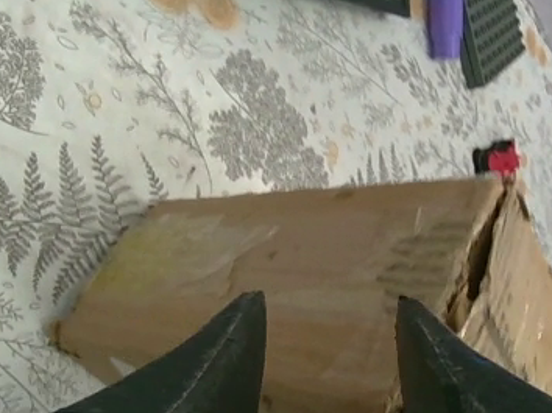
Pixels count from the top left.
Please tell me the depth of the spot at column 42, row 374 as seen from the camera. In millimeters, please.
about 316 mm
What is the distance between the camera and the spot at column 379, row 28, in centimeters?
about 54.0 cm
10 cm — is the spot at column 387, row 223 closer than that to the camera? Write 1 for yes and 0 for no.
0
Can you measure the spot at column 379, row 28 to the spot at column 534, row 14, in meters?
about 0.410 m
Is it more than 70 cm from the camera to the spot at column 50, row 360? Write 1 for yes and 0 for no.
0
